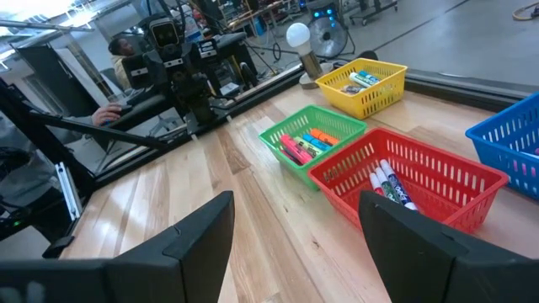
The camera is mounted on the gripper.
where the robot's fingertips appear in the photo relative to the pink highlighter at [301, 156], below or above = below
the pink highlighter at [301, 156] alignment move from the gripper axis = right: 4 centimeters, down: 9 centimeters
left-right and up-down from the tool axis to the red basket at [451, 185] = right: 17 centimeters, down: 7 centimeters
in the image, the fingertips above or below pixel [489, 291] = above
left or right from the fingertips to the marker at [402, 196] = right
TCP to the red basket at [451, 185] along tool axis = 14 centimeters
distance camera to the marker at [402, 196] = 29 centimeters
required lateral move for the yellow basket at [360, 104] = right
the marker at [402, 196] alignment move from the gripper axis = right: 13 centimeters, down: 9 centimeters
